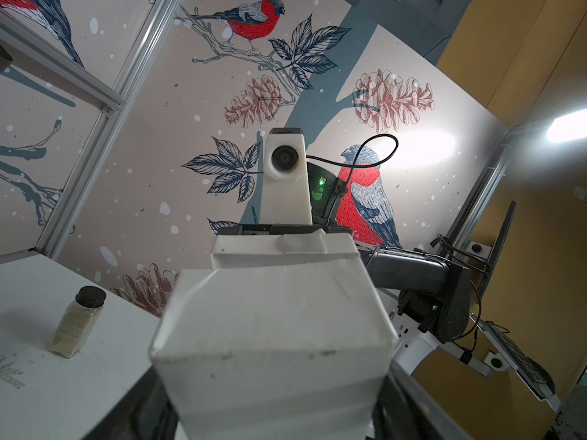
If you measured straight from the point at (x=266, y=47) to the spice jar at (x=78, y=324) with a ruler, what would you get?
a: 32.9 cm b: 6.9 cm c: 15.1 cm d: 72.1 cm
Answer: d: 72.1 cm
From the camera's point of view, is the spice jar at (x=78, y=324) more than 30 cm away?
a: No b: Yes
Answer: b: Yes
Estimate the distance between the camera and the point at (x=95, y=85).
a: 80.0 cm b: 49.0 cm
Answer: b: 49.0 cm
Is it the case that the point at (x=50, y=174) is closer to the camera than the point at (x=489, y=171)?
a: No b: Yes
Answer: b: Yes
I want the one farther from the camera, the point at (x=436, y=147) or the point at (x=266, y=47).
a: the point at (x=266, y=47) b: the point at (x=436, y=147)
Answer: b: the point at (x=436, y=147)
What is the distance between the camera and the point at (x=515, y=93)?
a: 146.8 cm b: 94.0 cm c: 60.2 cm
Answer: b: 94.0 cm
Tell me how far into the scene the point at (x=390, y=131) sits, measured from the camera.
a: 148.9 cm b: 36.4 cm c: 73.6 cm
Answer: c: 73.6 cm
